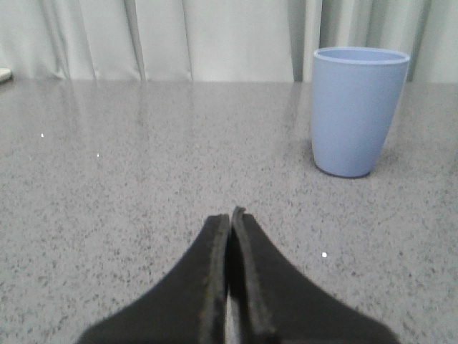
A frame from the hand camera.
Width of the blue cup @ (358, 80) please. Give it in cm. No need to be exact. Roughly 7 centimetres
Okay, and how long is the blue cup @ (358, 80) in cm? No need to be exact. Roughly 12 centimetres
